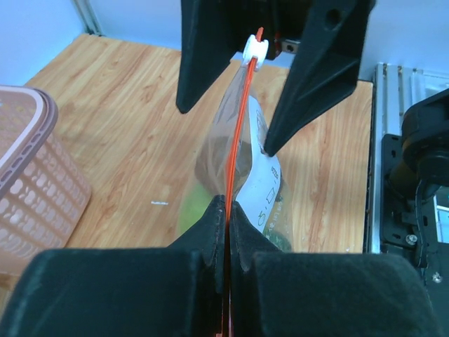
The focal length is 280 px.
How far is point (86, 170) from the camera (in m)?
0.45
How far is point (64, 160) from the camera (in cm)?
33.7
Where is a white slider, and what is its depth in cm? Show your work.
Location: (255, 52)
Endpoints: (244, 48), (265, 57)
Span in pixels = √((265 - 244)² + (57 - 48)²) = 23 px
Physical span ≈ 1.4 cm
Depth = focal length · physical span / span in pixels = 280 · 1.4 / 23 = 17.0 cm
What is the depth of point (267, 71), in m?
0.58
